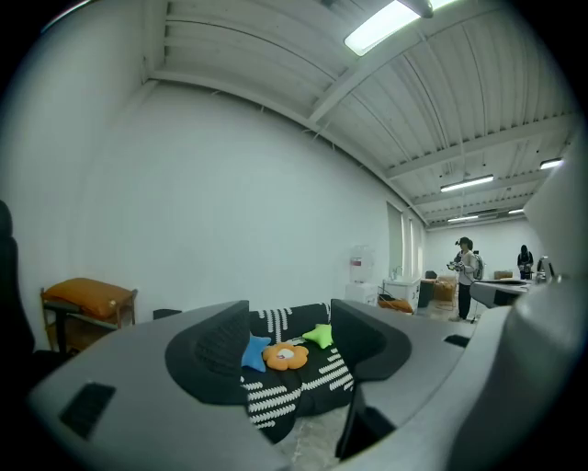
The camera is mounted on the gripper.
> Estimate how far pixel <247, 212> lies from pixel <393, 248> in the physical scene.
Around 3.03 meters.
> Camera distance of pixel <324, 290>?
Around 1.50 meters.
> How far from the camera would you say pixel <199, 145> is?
Around 1.01 meters.
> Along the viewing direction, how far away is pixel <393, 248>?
Around 2.66 meters.
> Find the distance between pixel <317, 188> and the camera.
Around 1.64 meters.
